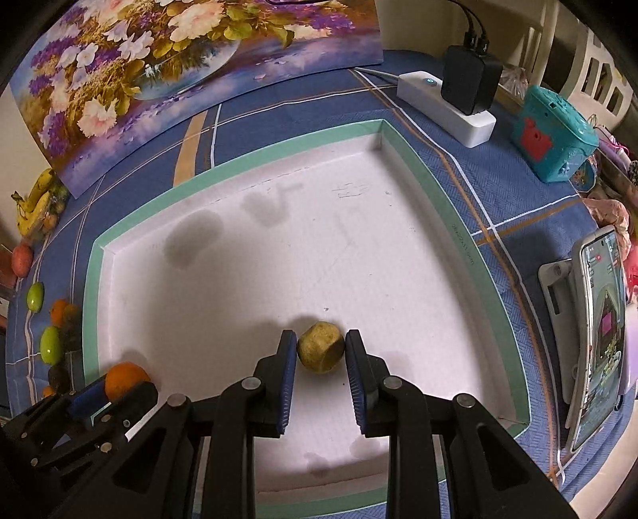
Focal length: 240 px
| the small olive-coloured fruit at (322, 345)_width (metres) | 0.025 |
